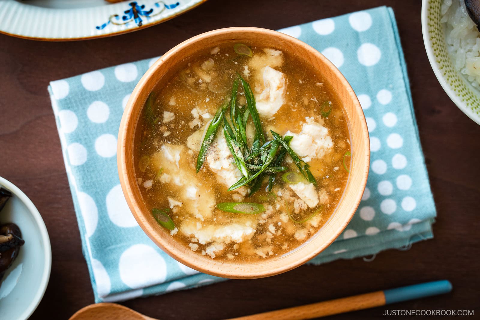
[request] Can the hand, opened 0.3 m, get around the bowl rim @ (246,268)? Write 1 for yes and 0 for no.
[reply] 1
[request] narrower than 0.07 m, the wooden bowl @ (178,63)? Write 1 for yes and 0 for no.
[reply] 0
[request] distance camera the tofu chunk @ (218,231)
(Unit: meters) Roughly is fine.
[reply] 0.29 m
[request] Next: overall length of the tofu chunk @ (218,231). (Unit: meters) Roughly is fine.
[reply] 0.04 m
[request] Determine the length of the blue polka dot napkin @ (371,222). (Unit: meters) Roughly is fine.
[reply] 0.21 m
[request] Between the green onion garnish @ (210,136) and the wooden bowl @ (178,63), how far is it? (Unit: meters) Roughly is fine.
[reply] 0.04 m
